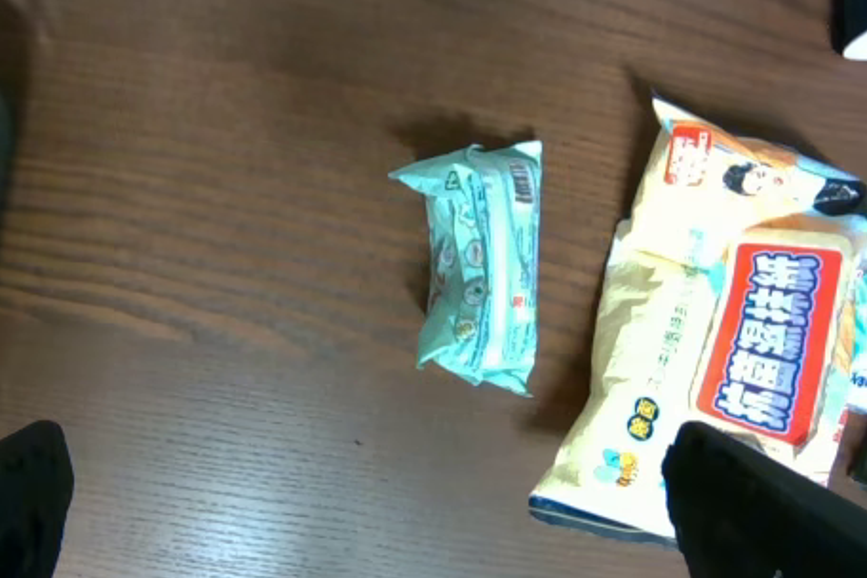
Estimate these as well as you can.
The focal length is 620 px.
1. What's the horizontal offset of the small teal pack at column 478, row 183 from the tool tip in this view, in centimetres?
5.3 centimetres to the right
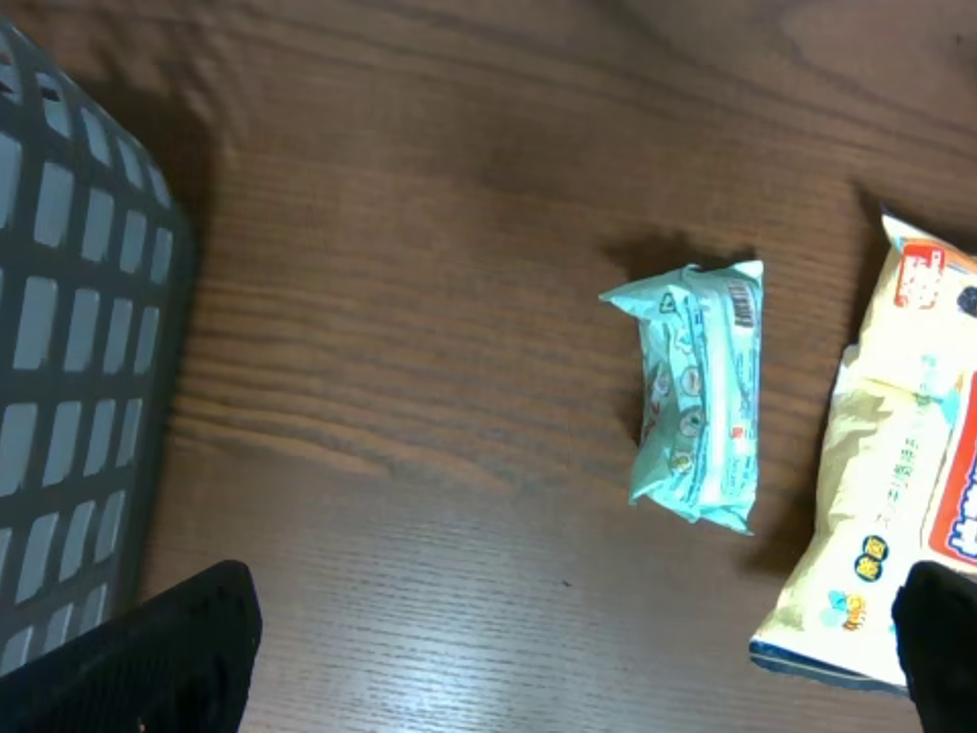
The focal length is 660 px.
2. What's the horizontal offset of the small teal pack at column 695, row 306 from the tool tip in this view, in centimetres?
5.3 centimetres to the right
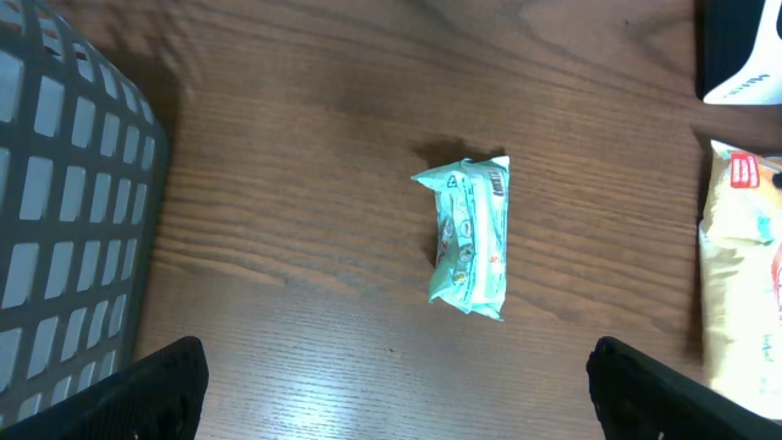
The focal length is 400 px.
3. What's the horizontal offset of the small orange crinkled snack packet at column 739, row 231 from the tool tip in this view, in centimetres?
27.8 centimetres to the right
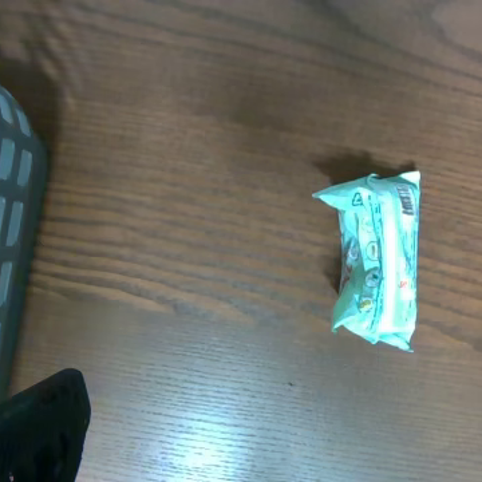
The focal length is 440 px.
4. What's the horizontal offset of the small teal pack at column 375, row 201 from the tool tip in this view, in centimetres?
5.3 centimetres to the right
